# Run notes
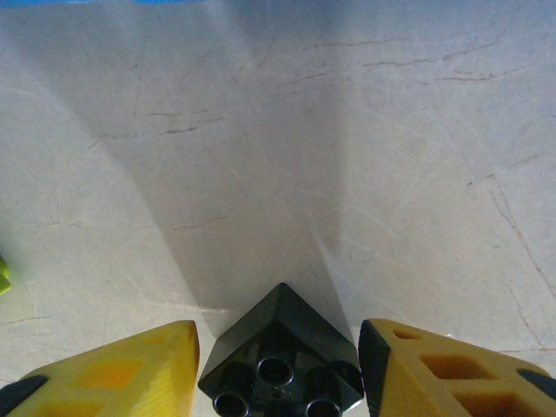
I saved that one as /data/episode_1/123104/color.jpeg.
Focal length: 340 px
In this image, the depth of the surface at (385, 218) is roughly 9 cm.
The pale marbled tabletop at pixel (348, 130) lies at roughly 9 cm from the camera.
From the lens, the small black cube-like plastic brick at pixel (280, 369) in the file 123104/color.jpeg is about 8 cm away.
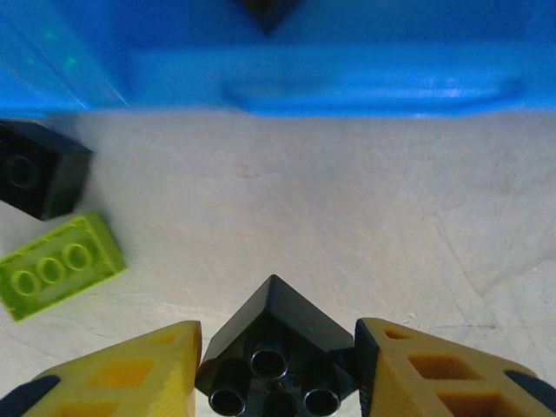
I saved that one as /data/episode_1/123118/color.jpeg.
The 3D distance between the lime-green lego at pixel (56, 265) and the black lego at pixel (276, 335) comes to 13 cm.
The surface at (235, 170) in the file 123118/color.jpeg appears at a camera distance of 15 cm.
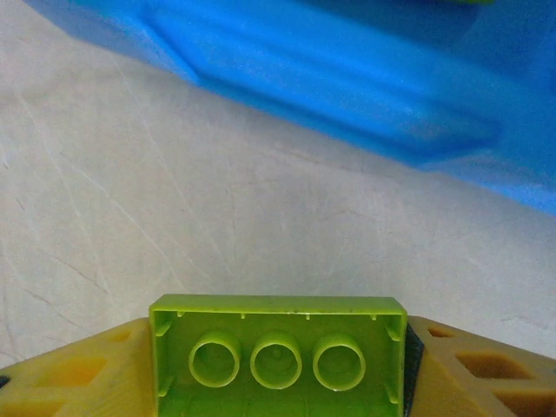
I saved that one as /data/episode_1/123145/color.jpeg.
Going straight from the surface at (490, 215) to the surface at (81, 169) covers 15 cm.
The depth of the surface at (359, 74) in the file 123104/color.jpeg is 8 cm.
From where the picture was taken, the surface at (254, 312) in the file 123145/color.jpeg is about 8 cm away.
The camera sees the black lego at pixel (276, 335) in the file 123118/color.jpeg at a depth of 8 cm.
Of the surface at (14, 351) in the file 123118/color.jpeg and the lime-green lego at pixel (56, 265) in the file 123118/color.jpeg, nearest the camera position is the lime-green lego at pixel (56, 265) in the file 123118/color.jpeg.
